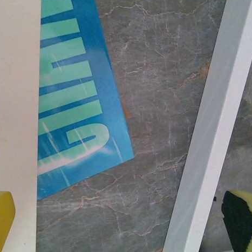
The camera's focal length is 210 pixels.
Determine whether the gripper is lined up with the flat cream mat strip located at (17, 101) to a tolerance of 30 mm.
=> No.
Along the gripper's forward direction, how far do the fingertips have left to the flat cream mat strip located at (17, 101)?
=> 5.4 cm.
